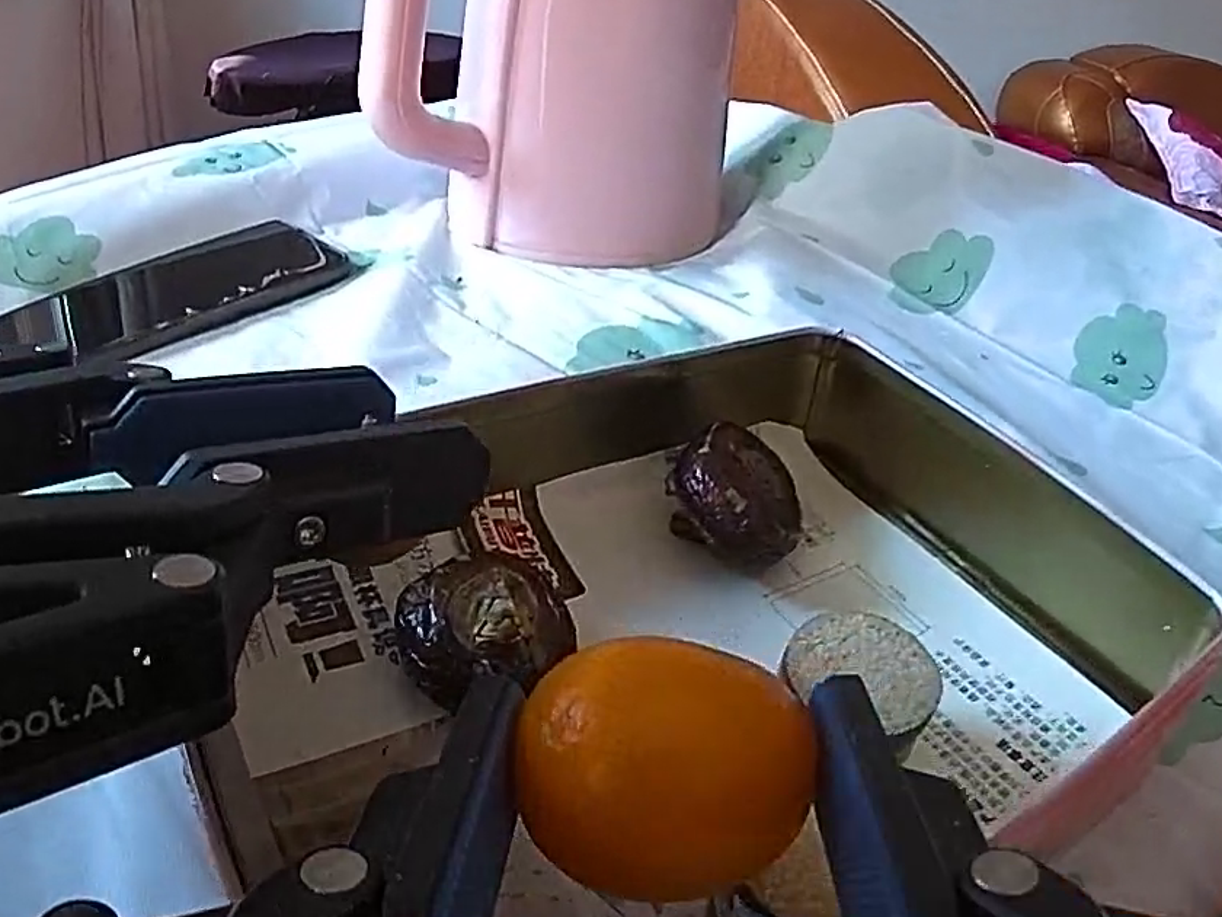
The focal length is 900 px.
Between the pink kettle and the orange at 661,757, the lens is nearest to the orange.
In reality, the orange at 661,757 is 3.6 cm wide.
